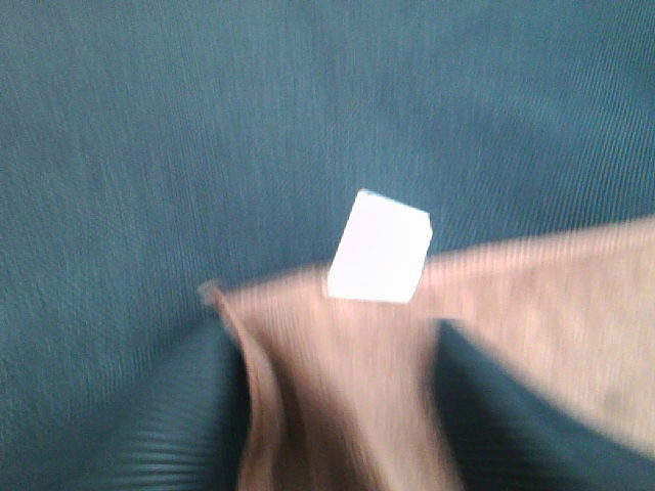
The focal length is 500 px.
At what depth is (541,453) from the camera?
0.220ft

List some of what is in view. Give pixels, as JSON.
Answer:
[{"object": "small white tag", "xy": [379, 249]}, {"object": "towel", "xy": [532, 296]}]

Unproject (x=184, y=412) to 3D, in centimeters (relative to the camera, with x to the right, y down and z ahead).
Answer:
(-2.3, 3.1, 8.3)

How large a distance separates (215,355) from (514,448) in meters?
0.057

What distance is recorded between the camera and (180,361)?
0.314 feet

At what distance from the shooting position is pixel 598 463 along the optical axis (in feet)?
0.211

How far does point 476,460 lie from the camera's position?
3.30 inches

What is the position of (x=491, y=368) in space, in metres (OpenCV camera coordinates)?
(0.030, 0.026, 0.092)

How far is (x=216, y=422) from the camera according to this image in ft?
0.338

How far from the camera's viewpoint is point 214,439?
0.103m

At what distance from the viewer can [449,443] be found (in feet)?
0.330

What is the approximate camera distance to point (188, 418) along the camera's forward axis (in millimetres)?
86
